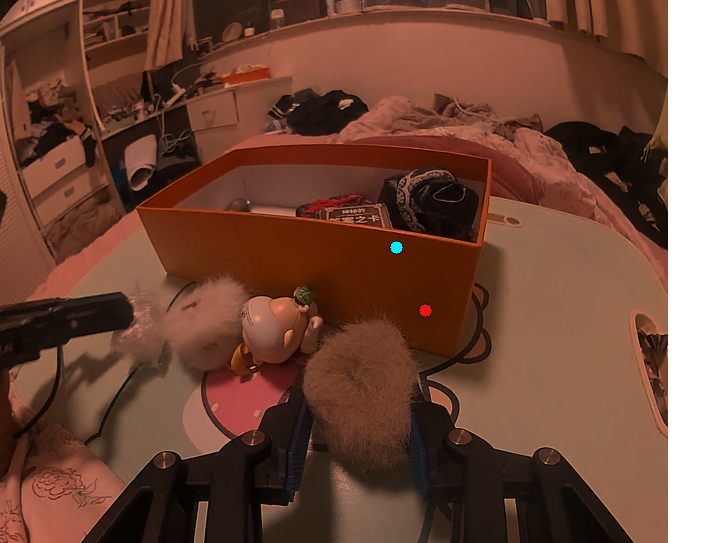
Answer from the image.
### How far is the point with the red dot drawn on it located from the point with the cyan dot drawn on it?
That's roughly 0.033 metres.

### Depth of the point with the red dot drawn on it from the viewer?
About 0.124 metres from the camera.

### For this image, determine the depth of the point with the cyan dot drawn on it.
That's 0.111 metres.

